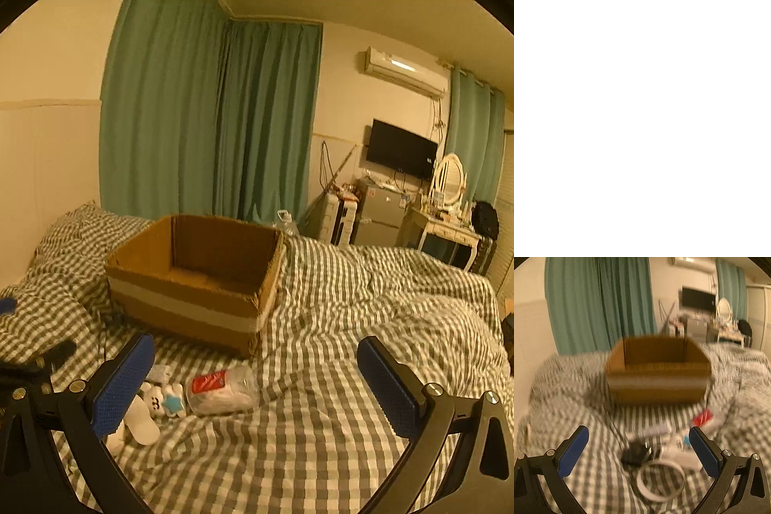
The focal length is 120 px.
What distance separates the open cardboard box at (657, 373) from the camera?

279 millimetres

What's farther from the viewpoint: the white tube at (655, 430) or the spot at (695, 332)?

the spot at (695, 332)

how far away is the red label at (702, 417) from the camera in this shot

267 millimetres

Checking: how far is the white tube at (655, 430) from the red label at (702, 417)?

125 millimetres

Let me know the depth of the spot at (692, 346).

428 millimetres

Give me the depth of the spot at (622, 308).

1947 millimetres

